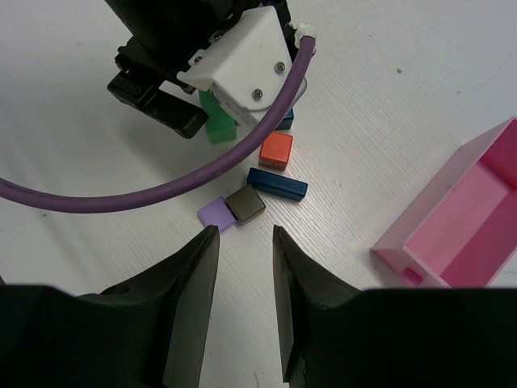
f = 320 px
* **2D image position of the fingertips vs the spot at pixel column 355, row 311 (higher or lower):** higher
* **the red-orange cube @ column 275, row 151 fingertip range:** 7.1 inches
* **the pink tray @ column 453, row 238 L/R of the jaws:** right
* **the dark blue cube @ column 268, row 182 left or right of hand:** right
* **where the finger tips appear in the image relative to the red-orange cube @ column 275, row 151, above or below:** below
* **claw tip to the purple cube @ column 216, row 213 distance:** 6.8 inches
